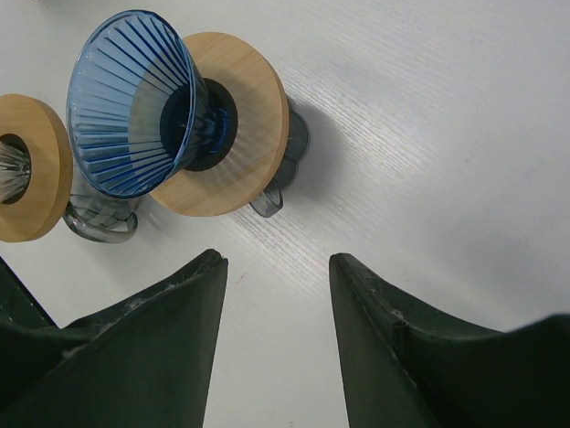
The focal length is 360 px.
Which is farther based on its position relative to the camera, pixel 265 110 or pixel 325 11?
pixel 325 11

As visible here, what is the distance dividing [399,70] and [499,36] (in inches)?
2.73

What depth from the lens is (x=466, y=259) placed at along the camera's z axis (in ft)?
0.86

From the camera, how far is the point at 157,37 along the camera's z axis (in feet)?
0.62

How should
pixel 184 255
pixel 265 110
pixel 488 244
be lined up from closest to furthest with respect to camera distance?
pixel 265 110 → pixel 488 244 → pixel 184 255

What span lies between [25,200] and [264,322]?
8.68 inches

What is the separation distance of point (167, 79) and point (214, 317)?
165 mm

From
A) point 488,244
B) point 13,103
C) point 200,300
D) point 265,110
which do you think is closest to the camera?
point 200,300

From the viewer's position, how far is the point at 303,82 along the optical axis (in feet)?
1.00

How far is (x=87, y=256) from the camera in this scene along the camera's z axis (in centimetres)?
40.3

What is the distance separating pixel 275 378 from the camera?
321 mm

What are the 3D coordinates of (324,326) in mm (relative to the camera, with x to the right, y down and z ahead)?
(34, 95, 304)

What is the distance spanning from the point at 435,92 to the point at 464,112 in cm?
2.6

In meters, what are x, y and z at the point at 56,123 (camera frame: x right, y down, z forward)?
(-0.176, -0.069, 0.271)

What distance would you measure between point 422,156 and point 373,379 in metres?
0.22

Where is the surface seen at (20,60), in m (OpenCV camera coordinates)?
(-0.327, -0.189, 0.436)

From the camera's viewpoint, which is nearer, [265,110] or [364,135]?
[265,110]

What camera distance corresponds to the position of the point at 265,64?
0.22 meters

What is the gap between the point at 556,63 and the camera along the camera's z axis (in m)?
0.24

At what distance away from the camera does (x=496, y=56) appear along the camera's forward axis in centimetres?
25.3

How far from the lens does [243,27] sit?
0.32 metres

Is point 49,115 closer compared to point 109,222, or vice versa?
point 49,115

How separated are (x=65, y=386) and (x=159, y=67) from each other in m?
0.21
